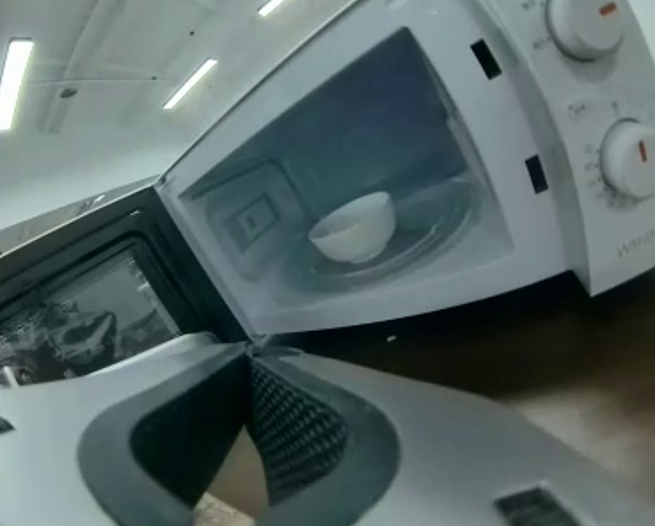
Which has the larger distance to the camera, the surface at <151, 285> or the surface at <171, 6>?
The surface at <171, 6>.
I'd like the distance from the camera to the surface at <403, 171>. Give it in cm.
About 45.2 centimeters from the camera.
For this image, determine the depth of the surface at <425, 192>. Give it in cm.
About 38.8 centimeters.
Quick one: depth of the surface at <144, 178>? Give it in cm.
Maybe 350.0 centimeters.
Does the surface at <73, 73> sit beyond the 100 centimeters mark from the camera? Reply YES or NO.
YES
